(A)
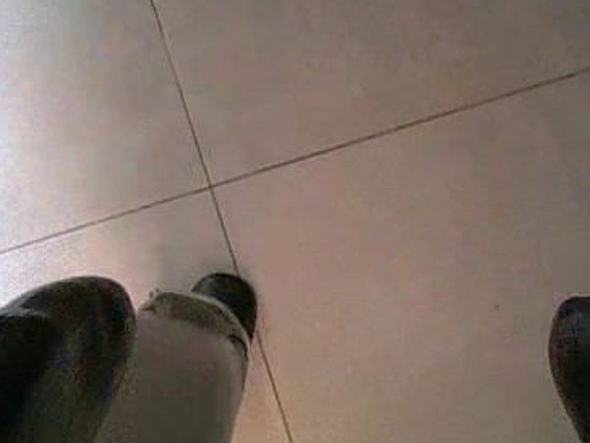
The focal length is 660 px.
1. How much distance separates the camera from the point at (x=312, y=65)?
62.6 centimeters
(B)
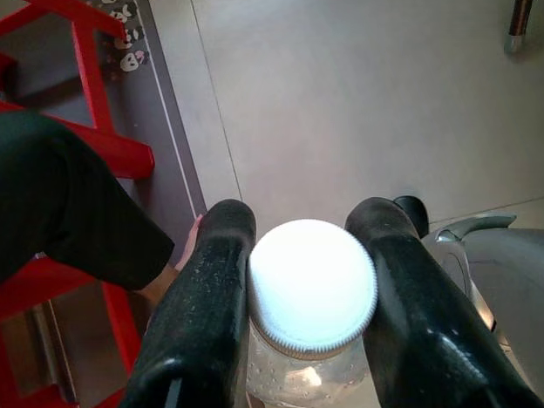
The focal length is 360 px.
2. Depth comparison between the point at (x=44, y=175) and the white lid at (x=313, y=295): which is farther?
the point at (x=44, y=175)
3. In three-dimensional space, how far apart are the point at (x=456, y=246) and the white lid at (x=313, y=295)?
27.4 centimeters
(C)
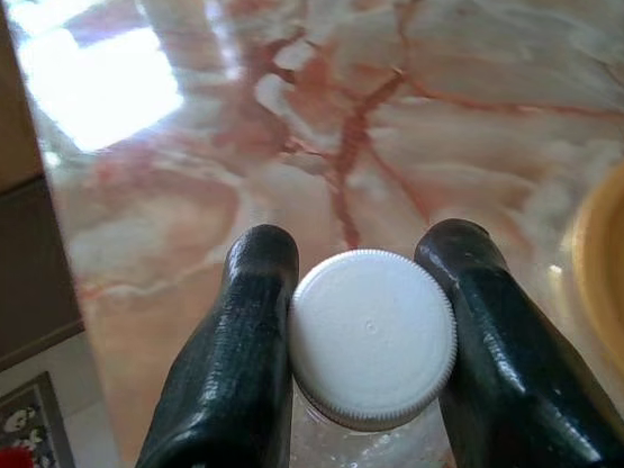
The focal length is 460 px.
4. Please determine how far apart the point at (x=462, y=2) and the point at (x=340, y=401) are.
32.4 centimeters
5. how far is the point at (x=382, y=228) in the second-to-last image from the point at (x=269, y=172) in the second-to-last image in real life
60.2 centimeters
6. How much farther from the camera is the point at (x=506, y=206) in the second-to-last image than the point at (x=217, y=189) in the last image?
33.3 centimeters
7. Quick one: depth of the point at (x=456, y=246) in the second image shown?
30.0 centimeters
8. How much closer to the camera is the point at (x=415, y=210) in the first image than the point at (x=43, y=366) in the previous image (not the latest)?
24.8 centimeters
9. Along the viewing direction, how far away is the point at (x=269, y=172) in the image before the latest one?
67.8 centimeters
